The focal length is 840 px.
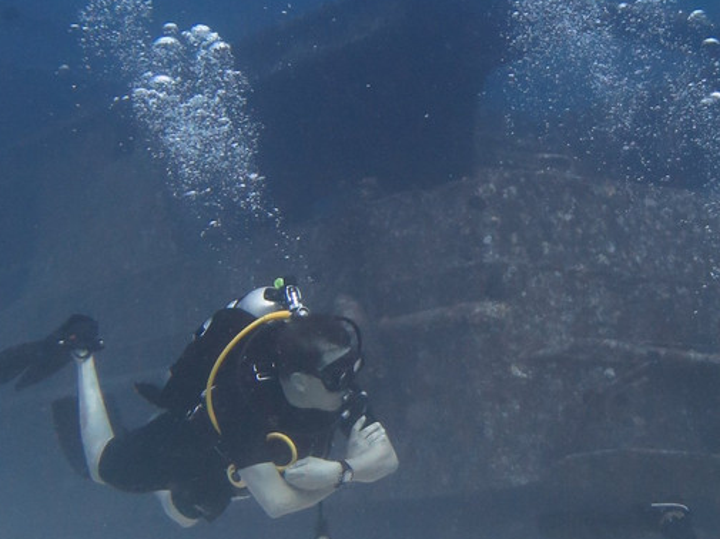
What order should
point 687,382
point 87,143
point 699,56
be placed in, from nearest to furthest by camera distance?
point 687,382 → point 699,56 → point 87,143

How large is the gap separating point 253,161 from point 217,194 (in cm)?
50

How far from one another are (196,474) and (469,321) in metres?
2.89

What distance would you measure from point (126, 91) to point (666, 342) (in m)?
7.52

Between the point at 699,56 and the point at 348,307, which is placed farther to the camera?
the point at 699,56

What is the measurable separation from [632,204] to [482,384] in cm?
211

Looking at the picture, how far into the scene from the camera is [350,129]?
850 cm

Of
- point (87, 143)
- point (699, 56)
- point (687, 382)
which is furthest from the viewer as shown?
point (87, 143)

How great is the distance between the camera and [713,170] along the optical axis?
9.71 m

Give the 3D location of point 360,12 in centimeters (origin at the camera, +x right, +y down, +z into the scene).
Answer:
(0, -237, 774)

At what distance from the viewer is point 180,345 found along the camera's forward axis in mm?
8648

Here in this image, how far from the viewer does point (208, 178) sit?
9265mm

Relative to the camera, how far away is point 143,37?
1914cm

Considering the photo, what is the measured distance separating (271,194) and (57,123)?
380cm

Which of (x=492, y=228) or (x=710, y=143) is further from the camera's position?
(x=710, y=143)

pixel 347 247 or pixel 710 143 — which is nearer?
pixel 347 247

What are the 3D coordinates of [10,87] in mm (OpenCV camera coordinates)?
(-6163, -3298, 16234)

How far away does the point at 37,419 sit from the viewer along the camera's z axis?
413 inches

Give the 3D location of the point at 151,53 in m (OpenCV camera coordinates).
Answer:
(-3.18, -3.37, 13.64)

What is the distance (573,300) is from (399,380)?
5.03ft

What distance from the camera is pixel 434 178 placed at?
7705 millimetres

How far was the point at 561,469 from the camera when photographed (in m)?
5.92

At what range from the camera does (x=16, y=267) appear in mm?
12807
